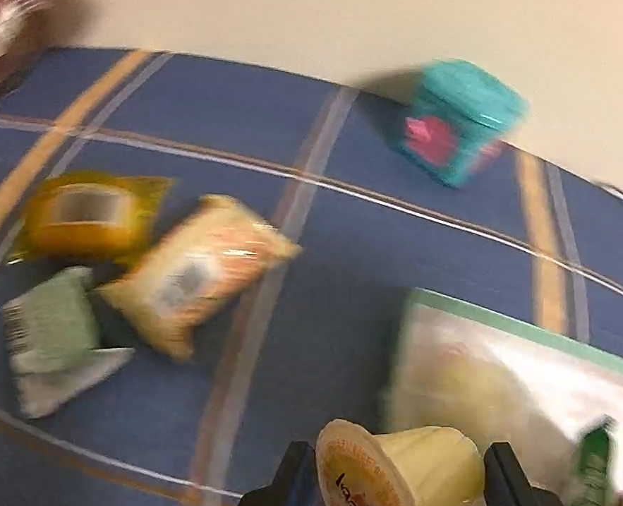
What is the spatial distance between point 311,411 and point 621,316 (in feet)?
0.952

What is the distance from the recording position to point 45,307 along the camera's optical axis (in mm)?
210

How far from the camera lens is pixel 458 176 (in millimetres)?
351

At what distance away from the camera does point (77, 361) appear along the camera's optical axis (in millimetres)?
196

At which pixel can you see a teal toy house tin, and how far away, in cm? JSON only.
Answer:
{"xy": [458, 122], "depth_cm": 31.3}

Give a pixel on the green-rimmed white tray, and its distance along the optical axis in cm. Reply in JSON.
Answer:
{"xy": [552, 347], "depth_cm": 25.4}

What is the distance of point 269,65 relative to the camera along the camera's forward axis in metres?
0.427

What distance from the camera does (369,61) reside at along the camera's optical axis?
407mm

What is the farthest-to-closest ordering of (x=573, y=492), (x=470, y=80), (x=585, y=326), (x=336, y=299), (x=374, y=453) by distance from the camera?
(x=470, y=80), (x=585, y=326), (x=336, y=299), (x=573, y=492), (x=374, y=453)

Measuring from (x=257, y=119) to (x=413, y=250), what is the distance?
0.179 meters

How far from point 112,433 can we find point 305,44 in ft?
1.234

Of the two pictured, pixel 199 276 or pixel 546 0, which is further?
pixel 546 0

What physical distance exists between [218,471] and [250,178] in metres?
0.205

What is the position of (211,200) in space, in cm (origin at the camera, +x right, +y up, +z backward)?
(-6.3, 3.4, -26.6)

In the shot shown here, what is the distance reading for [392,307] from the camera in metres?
0.274

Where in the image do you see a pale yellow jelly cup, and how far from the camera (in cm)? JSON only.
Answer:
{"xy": [398, 496], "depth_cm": 8.1}

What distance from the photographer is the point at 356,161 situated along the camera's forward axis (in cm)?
35.4

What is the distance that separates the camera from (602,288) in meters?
0.324

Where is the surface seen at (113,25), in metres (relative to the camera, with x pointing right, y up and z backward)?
(-0.233, 0.265, -0.408)

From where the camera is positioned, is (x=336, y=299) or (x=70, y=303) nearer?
(x=70, y=303)
